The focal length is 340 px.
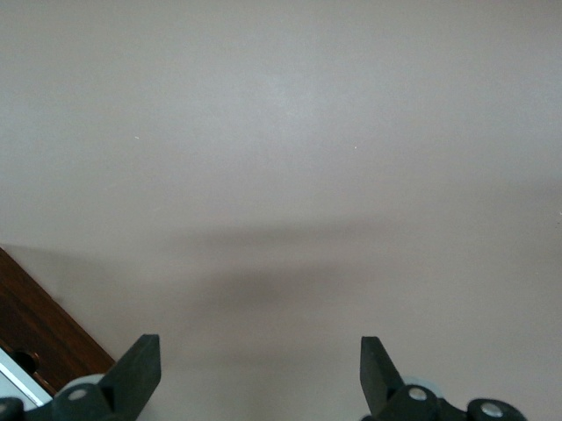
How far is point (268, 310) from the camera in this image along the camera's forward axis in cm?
57.8

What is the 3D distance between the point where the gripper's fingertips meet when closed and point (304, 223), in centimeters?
38.9

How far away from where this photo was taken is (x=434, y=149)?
0.526 metres

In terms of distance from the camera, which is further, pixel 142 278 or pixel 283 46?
pixel 142 278

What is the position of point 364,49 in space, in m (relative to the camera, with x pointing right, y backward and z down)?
(0.119, -0.496, -0.243)

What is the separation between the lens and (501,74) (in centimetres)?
50.4

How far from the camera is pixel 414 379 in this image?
1.982 feet

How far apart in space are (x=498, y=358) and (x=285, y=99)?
0.578m

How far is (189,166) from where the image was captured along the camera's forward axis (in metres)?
0.527

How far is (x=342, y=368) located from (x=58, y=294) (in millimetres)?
504

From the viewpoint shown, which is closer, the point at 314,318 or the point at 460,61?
the point at 460,61

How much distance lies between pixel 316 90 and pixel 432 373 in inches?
20.69

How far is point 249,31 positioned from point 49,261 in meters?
0.486

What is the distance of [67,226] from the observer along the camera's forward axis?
54.6 cm

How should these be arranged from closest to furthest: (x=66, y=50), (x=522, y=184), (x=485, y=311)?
(x=66, y=50) → (x=522, y=184) → (x=485, y=311)

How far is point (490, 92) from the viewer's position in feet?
1.670

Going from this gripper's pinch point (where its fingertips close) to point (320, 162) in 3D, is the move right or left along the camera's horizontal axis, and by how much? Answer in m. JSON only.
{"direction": "right", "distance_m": 0.070}

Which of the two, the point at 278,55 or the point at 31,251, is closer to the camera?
the point at 278,55

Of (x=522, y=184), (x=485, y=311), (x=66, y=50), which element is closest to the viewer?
(x=66, y=50)

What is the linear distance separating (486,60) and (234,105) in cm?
37.9

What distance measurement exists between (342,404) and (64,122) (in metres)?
0.664

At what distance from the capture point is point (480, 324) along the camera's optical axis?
0.587 metres

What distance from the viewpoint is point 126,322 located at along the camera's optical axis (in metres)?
0.582

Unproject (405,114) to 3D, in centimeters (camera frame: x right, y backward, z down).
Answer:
(18.5, -51.5, -15.3)

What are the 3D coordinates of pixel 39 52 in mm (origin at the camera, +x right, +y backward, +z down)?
(-355, -493, -238)

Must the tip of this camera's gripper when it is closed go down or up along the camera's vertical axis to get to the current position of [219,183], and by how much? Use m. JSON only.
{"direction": "up", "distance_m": 0.102}

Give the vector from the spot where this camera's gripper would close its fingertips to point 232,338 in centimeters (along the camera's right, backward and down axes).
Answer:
(-7.7, -42.4, 16.0)
